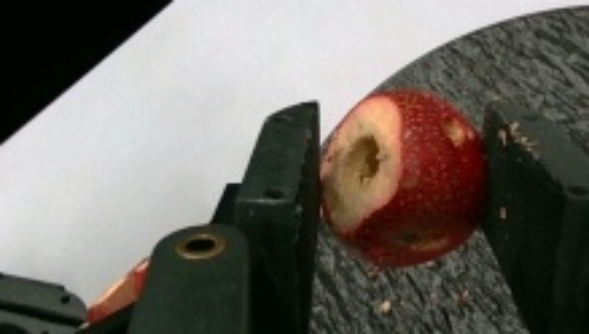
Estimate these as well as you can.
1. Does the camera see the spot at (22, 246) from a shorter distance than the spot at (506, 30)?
No
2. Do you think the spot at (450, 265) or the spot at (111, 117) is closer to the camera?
The spot at (450, 265)
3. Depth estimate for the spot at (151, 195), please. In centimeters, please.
Roughly 36 centimeters
